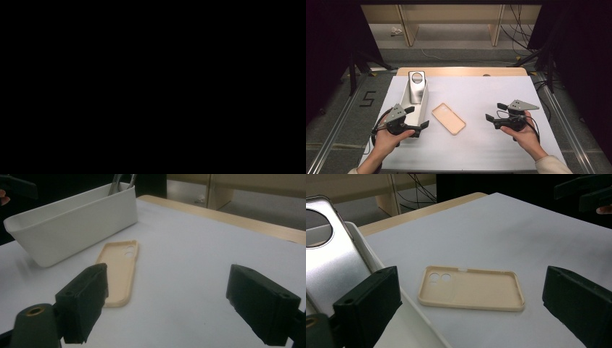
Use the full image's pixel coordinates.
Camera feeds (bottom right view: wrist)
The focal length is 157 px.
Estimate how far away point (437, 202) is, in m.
1.634
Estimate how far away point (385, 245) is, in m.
0.347
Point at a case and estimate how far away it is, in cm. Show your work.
Position in the image: (472, 289)
Edge pixels: (420, 285), (522, 292)
Size in the image = √((522 - 420)² + (292 - 285)²) = 102 px
Real size ≈ 17.2 cm
Distance = focal length · real size / size in the image = 157 · 17.2 / 102 = 26.5 cm
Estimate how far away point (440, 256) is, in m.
0.328
